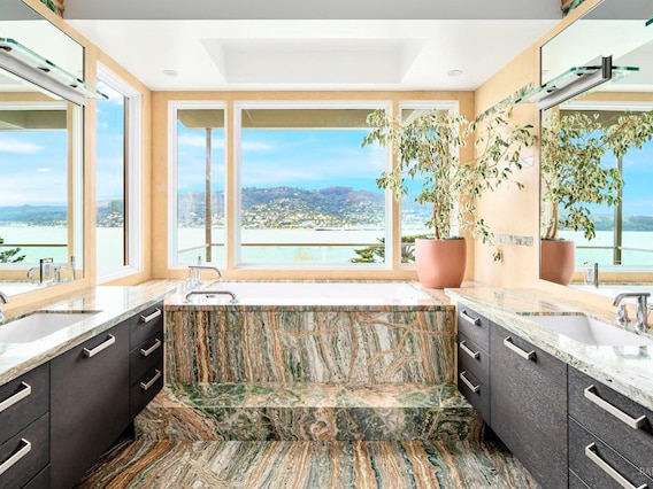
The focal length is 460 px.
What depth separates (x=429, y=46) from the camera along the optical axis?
307cm

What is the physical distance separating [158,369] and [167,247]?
158 centimetres

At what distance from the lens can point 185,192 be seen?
4.14m

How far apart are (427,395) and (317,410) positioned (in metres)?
0.67

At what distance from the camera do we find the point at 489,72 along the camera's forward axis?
358 cm

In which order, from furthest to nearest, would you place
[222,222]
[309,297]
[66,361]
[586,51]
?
[222,222]
[309,297]
[586,51]
[66,361]

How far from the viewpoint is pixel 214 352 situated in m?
2.87

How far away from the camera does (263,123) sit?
164 inches

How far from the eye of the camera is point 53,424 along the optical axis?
163cm

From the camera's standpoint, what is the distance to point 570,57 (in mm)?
2655

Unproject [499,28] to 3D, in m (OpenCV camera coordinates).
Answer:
(1.05, -1.31, 2.81)

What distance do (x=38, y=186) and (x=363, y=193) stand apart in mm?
2629

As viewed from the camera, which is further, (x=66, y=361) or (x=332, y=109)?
(x=332, y=109)

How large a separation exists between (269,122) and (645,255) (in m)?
3.09

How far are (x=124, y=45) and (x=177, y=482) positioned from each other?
2685 millimetres

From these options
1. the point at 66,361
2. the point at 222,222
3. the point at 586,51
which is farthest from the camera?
the point at 222,222

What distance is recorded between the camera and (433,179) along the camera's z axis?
3.73 m

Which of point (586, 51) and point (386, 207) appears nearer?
point (586, 51)

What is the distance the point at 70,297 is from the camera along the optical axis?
2580mm

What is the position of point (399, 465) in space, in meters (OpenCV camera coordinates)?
(0.38, 1.15, 2.40)

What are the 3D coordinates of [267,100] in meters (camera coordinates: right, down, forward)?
(-0.52, -1.27, 4.02)

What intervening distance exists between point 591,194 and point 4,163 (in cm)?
289

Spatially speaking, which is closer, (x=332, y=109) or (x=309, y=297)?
(x=309, y=297)
